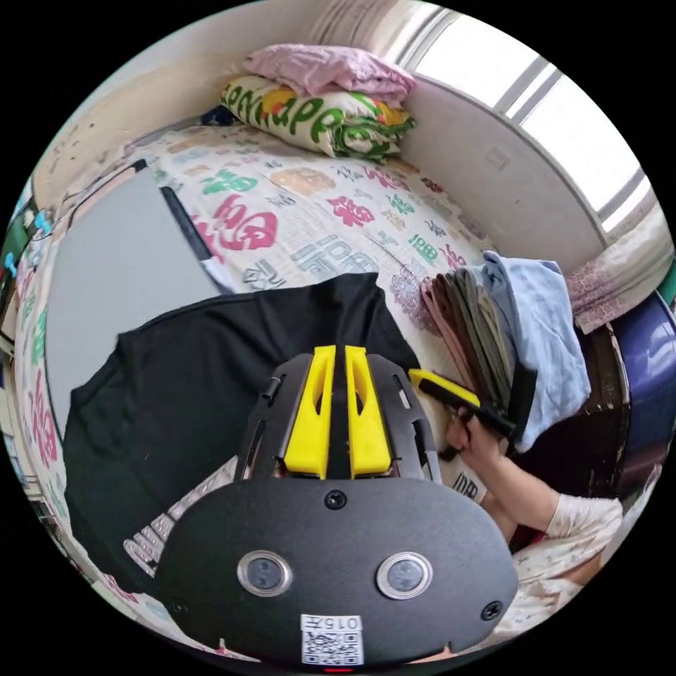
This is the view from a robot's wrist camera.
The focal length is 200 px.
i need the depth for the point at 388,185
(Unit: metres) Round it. about 0.73 m
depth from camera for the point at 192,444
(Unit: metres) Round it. about 0.23 m
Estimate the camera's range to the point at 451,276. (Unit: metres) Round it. about 0.41 m
